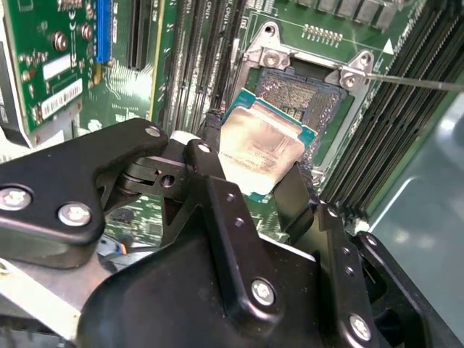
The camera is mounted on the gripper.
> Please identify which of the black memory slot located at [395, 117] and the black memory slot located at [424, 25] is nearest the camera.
the black memory slot located at [424, 25]
